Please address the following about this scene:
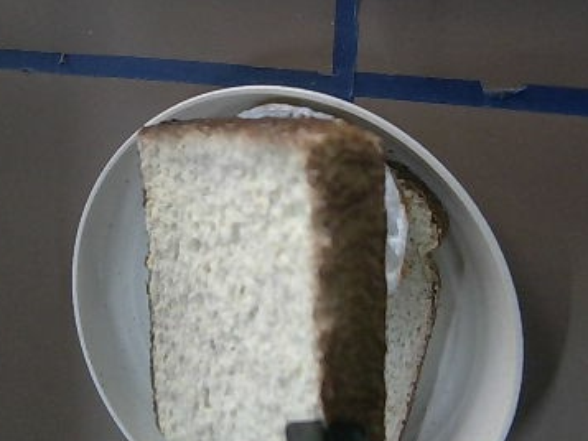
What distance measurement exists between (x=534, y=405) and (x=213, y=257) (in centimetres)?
18.2

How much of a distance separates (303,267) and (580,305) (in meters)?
0.174

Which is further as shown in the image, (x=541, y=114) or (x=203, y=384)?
(x=541, y=114)

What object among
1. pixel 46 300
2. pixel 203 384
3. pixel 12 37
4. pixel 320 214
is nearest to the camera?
pixel 320 214

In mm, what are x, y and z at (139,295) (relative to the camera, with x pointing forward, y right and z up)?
(361, -73, -35)

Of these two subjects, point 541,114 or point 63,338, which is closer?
point 541,114

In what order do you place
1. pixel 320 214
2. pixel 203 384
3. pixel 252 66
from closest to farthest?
pixel 320 214
pixel 203 384
pixel 252 66

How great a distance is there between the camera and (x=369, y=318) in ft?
0.515

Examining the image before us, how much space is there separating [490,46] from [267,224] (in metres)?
0.155

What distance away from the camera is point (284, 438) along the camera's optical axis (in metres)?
0.164

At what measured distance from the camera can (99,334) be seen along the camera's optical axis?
35.6 cm

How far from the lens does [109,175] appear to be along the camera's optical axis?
0.326 metres

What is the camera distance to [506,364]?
28.6 centimetres

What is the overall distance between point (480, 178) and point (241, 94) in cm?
9.7

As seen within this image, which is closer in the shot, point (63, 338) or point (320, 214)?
point (320, 214)

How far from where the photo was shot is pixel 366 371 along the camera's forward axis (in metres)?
0.157

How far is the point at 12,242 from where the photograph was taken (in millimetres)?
393

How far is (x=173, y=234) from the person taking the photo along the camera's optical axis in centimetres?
19.5

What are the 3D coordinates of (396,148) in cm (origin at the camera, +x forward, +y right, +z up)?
(28.8, 3.8, 2.7)

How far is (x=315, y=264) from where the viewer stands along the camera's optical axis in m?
0.152

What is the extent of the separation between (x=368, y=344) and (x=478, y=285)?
0.491ft

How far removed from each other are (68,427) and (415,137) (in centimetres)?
24.7

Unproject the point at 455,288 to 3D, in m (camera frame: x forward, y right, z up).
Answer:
(0.300, 0.063, -0.027)
